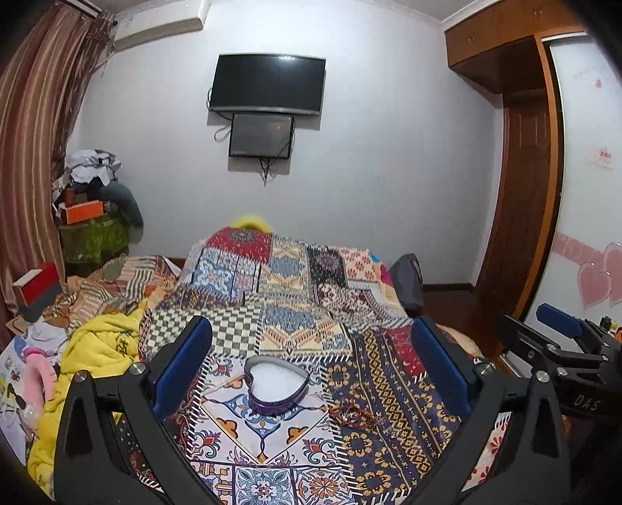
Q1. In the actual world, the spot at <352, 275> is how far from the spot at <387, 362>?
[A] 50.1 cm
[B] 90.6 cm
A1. A

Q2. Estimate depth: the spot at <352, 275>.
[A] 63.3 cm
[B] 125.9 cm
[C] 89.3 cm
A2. C

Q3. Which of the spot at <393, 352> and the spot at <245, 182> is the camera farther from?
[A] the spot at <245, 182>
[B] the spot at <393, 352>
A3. A

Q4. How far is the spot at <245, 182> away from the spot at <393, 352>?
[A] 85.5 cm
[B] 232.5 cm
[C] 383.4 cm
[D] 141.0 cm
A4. D

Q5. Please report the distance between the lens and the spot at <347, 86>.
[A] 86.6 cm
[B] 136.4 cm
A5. B

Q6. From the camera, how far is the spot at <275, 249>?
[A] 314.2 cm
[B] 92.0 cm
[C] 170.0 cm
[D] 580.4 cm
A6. B

